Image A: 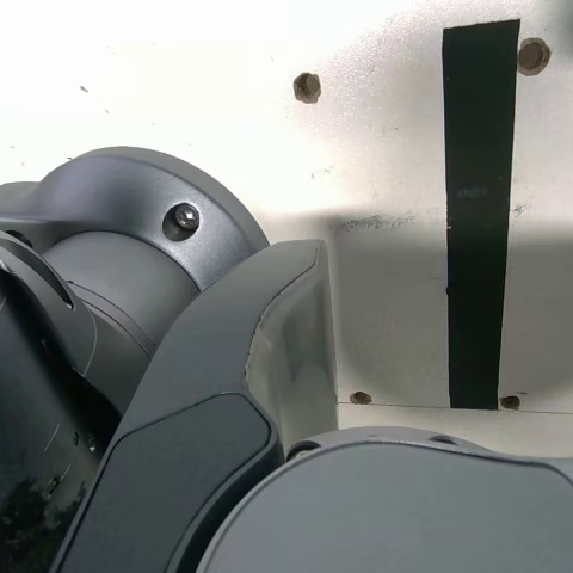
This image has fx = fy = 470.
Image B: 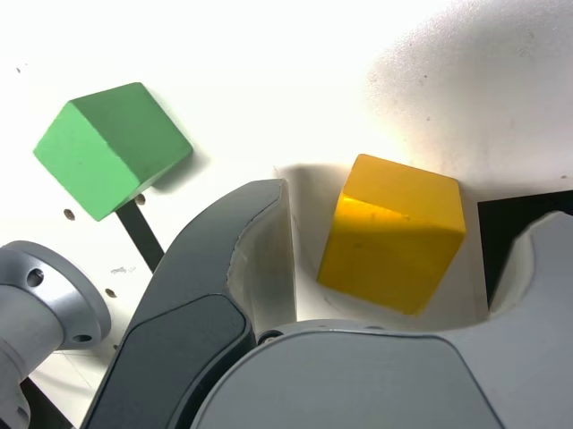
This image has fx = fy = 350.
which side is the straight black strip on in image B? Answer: Left
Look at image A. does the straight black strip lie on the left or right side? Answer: Right
